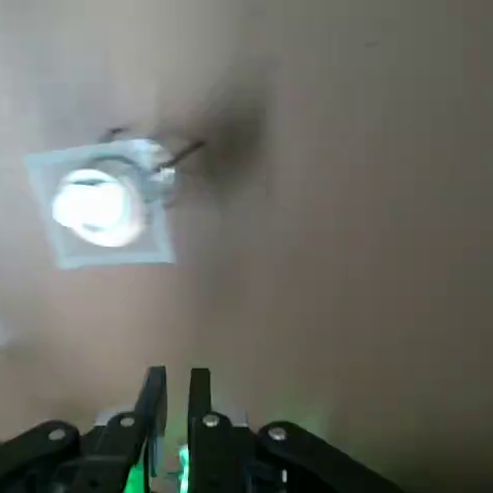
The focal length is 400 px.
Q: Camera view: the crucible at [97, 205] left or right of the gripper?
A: Left
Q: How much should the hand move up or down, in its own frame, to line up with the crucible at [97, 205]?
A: Up by 0.069 metres
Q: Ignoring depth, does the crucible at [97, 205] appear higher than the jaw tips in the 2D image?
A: Yes
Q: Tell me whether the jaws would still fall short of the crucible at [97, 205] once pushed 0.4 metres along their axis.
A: No
